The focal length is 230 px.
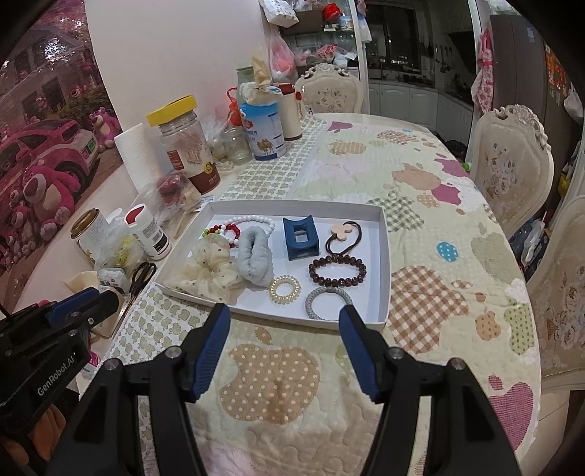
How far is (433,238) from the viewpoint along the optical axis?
31.5cm

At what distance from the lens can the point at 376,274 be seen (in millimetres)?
293

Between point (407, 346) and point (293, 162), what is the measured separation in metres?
0.506

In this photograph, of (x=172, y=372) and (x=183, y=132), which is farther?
(x=183, y=132)

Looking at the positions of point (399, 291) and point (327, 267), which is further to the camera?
point (327, 267)

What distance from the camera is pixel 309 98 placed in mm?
1232

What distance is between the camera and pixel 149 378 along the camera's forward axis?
0.064 m

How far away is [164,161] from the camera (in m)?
0.489

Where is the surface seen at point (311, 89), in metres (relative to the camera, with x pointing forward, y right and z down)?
(1.186, 0.195, -1.061)

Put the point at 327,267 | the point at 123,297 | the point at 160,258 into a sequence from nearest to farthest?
the point at 327,267 → the point at 123,297 → the point at 160,258

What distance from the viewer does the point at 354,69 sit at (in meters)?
1.178

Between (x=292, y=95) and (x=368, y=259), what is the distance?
1.818ft

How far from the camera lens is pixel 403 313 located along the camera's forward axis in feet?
0.813

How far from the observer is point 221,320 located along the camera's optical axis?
108 mm

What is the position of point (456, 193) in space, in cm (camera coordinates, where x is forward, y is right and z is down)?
(37.8, 39.3, -12.8)

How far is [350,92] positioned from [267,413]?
165.6 centimetres

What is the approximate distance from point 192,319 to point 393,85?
3.413 meters

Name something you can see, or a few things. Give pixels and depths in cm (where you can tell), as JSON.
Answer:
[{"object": "dark bead bracelet", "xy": [336, 270]}, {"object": "clear coil tie", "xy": [285, 288]}, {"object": "grey tie", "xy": [327, 300]}, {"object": "pink-charm hair tie", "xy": [342, 229]}, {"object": "grey-blue scrunchie", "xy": [254, 256], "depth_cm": 29.4}, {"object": "white tray", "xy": [381, 263], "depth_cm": 29.6}]
